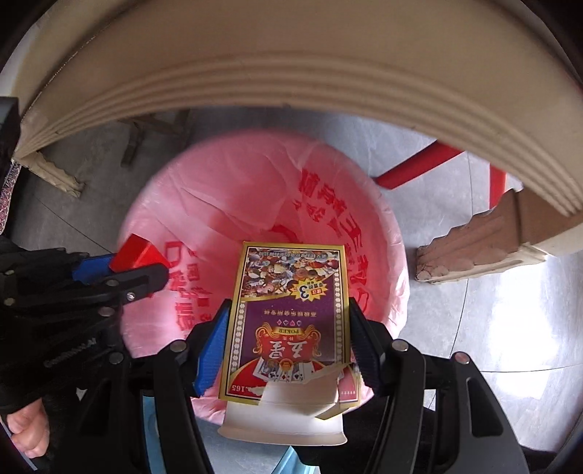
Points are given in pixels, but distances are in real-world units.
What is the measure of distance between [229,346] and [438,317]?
17.27 inches

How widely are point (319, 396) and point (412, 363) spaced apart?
44 mm

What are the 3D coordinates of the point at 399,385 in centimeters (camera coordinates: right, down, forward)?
(3.4, 4.3, 5.3)

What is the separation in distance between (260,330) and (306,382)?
3.3 cm

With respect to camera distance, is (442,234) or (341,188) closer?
(341,188)

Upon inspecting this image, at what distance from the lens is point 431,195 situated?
1.384ft

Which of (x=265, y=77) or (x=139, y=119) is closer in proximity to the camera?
(x=265, y=77)

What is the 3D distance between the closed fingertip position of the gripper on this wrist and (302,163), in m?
0.129

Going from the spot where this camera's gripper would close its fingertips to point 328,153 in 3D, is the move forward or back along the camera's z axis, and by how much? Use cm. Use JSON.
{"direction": "forward", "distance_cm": 4.2}

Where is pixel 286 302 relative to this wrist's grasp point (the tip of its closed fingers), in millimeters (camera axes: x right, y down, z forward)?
(-2, -9, -21)

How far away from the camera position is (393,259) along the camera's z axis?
5.76 inches

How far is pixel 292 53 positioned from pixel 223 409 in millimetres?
221

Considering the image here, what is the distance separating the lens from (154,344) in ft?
0.555

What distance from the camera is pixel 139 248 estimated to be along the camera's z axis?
0.119 m

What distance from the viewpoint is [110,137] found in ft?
2.037

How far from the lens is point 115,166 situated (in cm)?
56.8

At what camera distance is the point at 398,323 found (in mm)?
134

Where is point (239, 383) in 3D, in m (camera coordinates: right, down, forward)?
(-0.022, 0.061, 0.085)

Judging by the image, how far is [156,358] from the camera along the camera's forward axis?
6.2 cm

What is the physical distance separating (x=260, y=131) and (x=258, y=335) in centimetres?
17.0

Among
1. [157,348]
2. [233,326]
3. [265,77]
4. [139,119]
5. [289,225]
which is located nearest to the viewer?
[265,77]

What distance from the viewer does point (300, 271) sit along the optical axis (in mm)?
118

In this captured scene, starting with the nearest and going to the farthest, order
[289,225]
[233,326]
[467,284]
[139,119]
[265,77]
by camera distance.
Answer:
[265,77] < [233,326] < [289,225] < [467,284] < [139,119]

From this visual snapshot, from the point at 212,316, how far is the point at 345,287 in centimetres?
23.1

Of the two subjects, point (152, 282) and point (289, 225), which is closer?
point (152, 282)

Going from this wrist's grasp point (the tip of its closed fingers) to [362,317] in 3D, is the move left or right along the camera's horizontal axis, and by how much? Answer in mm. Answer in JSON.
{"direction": "right", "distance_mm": 32}

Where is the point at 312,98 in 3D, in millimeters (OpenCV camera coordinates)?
(10, -67, 85)
